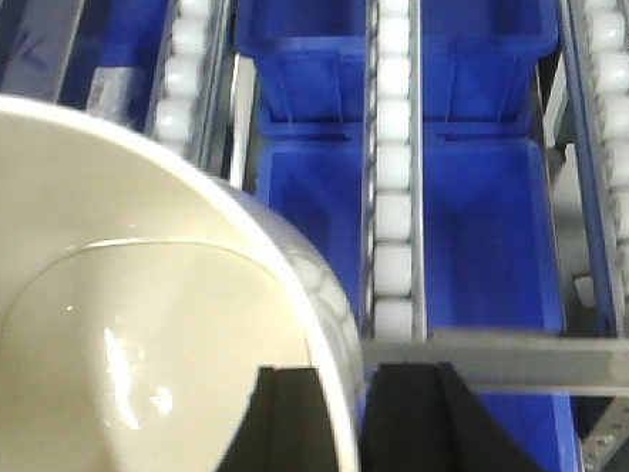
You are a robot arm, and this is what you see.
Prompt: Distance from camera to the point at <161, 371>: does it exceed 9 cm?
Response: yep

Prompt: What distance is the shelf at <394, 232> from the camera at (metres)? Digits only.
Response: 0.430

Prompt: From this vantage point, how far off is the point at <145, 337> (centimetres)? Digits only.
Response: 18.9

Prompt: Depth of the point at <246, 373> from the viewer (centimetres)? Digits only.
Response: 18.7

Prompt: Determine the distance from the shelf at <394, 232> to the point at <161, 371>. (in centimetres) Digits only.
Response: 26.0

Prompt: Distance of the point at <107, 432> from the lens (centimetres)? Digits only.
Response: 19.0

